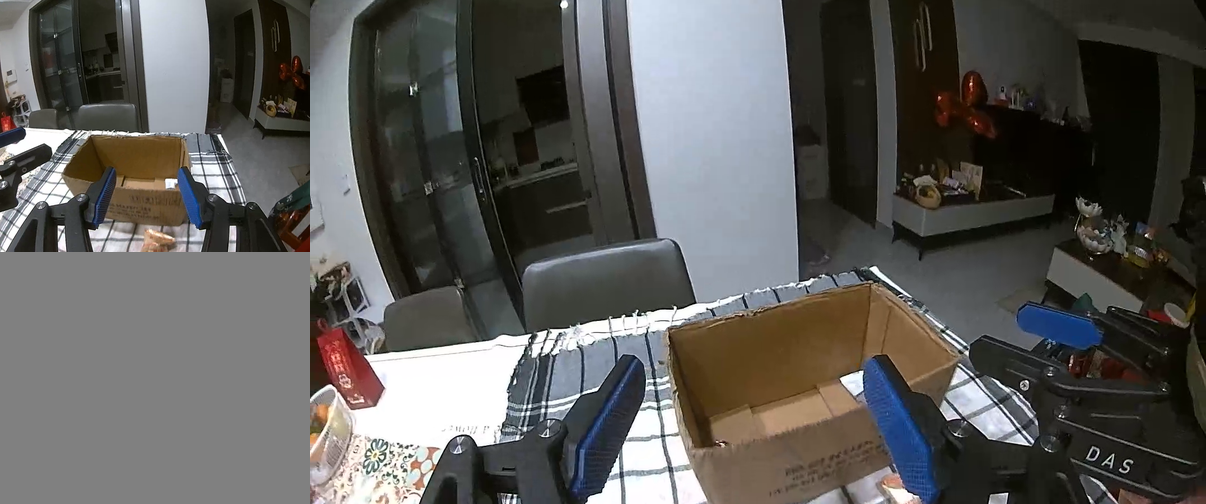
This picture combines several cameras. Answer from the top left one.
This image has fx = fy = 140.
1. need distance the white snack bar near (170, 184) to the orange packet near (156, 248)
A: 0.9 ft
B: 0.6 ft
B
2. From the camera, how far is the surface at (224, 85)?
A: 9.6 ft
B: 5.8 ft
A
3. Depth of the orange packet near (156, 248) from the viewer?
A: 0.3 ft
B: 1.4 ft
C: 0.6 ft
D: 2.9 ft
C
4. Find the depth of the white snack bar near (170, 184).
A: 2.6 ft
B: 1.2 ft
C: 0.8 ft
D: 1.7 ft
B
